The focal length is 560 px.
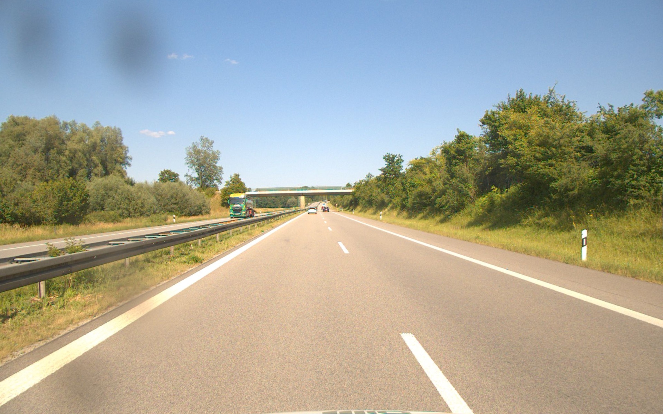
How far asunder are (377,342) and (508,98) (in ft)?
130

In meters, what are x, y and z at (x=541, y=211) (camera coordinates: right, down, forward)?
(10.40, 0.37, 28.36)

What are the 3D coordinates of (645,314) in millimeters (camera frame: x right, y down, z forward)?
(4489, 1546, 8122)

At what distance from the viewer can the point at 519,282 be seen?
11.5m

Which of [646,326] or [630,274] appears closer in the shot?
[646,326]

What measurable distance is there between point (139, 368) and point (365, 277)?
734 centimetres

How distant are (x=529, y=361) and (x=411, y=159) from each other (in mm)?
73971

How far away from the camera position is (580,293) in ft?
33.2

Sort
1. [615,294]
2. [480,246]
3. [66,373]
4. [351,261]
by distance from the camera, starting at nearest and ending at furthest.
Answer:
[66,373]
[615,294]
[351,261]
[480,246]

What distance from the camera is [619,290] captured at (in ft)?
34.7

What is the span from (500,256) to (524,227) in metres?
12.2

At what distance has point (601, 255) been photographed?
55.1ft

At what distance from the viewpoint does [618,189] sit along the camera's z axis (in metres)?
22.5

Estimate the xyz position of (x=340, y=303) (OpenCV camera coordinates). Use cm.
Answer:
(5, 150, 876)

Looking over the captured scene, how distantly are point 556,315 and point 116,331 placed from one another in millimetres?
5915

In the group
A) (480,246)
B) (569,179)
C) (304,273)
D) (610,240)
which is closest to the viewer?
(304,273)

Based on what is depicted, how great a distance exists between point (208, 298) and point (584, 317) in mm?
5786

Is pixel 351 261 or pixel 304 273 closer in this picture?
pixel 304 273

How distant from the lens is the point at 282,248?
19.9 meters

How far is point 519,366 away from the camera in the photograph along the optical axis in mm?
5493

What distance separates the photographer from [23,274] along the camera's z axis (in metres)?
7.48

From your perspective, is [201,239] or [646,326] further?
[201,239]

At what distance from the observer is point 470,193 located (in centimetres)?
4429
